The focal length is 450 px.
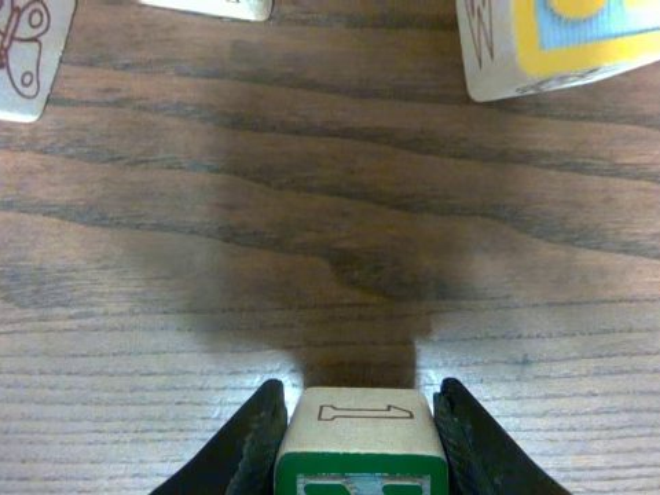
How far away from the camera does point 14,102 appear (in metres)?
0.092

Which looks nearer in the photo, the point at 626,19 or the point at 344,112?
the point at 626,19

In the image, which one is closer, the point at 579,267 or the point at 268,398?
the point at 268,398

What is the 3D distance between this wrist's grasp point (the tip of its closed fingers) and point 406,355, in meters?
0.022

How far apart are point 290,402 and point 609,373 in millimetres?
82

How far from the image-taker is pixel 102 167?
0.103m

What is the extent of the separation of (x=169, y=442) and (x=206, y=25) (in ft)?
0.330

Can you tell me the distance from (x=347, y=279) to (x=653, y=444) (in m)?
0.094

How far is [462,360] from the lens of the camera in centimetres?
11.0

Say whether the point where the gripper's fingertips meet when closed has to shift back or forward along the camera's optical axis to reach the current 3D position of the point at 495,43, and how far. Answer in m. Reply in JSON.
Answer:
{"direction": "back", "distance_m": 0.019}

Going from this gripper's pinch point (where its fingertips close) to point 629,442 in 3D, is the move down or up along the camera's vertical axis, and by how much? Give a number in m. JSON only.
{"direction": "down", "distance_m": 0.018}

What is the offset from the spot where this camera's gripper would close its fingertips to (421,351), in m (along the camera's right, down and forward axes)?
(0.019, -0.008, 0.015)

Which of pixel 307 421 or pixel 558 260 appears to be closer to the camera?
pixel 307 421

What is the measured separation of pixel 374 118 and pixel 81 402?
0.328ft

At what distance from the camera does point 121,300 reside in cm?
10.9

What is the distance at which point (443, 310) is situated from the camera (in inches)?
4.25

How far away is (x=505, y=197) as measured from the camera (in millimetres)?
103

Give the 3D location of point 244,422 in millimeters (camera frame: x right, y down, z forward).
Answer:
(-14, 29, 76)

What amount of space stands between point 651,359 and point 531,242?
4.6 cm

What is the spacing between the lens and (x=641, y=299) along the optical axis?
0.349ft

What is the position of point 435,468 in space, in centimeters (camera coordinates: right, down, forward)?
(1.7, 3.5, 7.0)

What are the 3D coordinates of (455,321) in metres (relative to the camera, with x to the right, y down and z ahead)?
(0.031, 0.018, 0.108)

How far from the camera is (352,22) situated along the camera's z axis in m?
0.096

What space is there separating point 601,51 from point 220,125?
7.5 centimetres

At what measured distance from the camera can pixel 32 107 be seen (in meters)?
0.098
